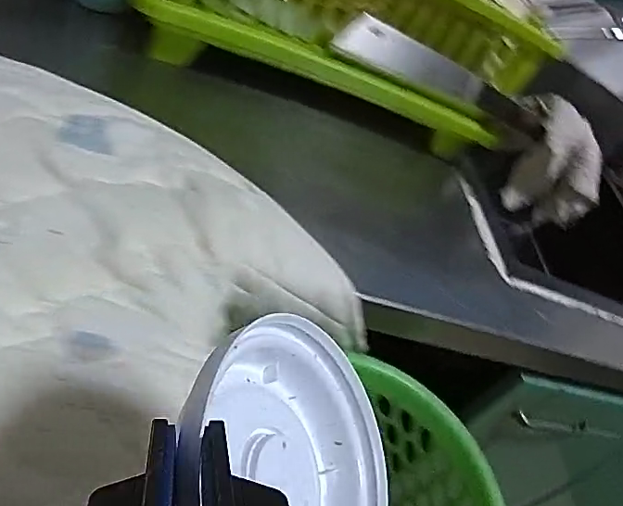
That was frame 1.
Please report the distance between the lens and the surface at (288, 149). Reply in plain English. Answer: About 47.3 cm.
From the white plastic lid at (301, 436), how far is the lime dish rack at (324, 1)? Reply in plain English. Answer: Roughly 39.7 cm in a straight line.
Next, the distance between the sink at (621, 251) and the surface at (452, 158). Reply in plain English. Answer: Somewhere around 32.3 cm.
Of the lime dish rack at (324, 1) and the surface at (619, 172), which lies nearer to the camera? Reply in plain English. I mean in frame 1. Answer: the lime dish rack at (324, 1)
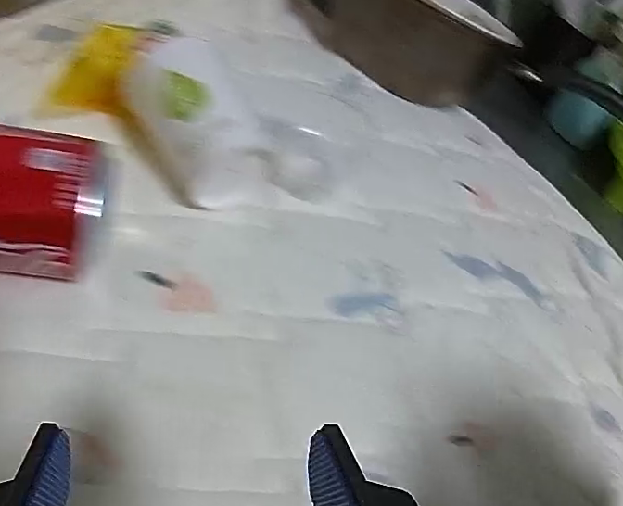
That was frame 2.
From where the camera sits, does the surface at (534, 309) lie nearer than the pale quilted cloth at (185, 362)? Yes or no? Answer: no
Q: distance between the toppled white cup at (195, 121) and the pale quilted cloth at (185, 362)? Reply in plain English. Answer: ~12.4 cm
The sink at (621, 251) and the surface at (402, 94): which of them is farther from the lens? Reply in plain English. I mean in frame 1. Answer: I'd go with the sink at (621, 251).
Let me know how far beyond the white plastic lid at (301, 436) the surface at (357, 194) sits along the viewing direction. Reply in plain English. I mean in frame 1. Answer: Estimated 30.8 cm.
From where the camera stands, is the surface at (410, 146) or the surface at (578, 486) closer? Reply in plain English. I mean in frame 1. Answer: The surface at (410, 146) is nearer.
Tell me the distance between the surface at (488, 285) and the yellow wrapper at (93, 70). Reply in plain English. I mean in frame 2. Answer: Close to 28.4 cm.
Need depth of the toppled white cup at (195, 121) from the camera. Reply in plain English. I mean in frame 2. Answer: It's roughly 28.7 cm from the lens.
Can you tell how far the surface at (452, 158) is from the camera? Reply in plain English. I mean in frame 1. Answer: The surface at (452, 158) sits about 60.6 cm away.
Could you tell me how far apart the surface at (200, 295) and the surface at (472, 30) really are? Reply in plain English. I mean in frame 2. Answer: 33.2 cm or so.
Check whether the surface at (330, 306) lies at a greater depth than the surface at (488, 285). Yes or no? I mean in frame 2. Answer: no
